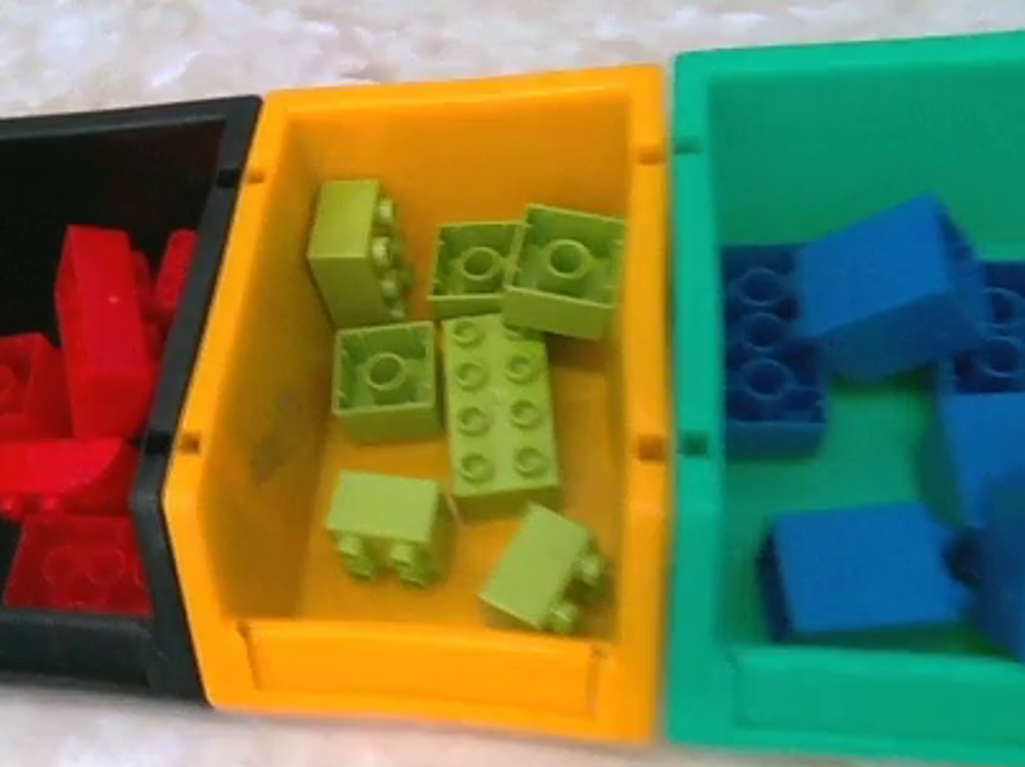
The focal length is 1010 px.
> The lime green lego at <495, 365> or the yellow bin at <291, 635>: which is more compact in the real world?
The lime green lego.
> Is the yellow bin at <291, 635> found to the left or right of the lime green lego at <495, 365> in this wrist-cam image?
Left.
> To get to the yellow bin at <291, 635>, does the lime green lego at <495, 365> need to travel up or down in the frame?
Down.
